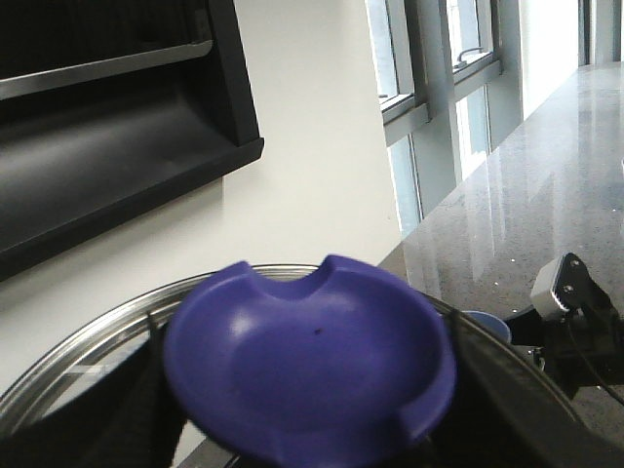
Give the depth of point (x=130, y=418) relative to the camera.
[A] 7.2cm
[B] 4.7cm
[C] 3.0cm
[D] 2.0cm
[A] 7.2cm
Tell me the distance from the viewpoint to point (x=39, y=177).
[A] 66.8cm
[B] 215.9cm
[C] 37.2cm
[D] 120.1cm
[C] 37.2cm
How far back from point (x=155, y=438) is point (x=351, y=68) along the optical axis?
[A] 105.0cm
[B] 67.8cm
[B] 67.8cm
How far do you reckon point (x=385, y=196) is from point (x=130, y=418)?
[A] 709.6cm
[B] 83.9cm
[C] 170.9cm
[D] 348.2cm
[B] 83.9cm
